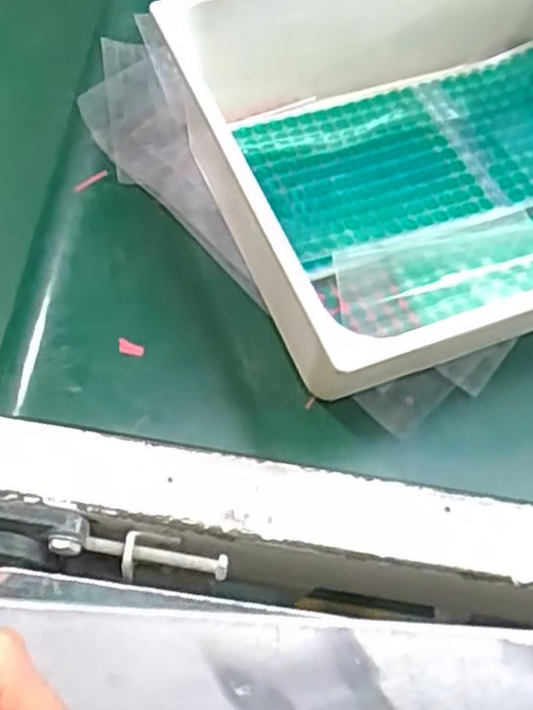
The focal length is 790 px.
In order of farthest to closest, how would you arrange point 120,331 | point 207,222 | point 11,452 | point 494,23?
point 494,23, point 207,222, point 120,331, point 11,452

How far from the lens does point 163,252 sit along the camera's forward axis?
21.80 inches

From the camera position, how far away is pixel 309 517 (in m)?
0.48

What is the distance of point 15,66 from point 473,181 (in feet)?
4.02

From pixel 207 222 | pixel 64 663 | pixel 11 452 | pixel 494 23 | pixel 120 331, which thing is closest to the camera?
pixel 64 663

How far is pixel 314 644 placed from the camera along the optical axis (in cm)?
33.3

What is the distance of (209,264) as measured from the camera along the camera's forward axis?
55.1cm

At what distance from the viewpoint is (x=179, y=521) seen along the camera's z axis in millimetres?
468

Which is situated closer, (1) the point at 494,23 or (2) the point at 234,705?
(2) the point at 234,705

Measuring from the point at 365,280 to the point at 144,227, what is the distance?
0.16 metres

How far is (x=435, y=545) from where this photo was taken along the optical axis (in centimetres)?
48.8

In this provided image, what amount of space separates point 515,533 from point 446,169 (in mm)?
265

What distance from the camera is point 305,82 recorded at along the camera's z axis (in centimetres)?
62.0

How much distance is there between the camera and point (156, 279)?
0.55 meters

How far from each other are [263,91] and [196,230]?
0.14m

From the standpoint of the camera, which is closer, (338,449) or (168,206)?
(338,449)

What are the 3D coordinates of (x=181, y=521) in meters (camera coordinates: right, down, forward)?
(-0.050, 0.096, 0.468)

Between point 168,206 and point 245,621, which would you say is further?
point 168,206

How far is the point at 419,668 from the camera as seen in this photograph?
337 mm

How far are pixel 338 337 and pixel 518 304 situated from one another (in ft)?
0.33

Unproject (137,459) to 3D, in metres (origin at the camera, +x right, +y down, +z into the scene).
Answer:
(-0.078, 0.062, 0.479)

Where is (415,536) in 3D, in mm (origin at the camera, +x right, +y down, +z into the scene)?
(85, 104, 489)

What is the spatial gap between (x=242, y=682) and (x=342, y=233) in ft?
1.04
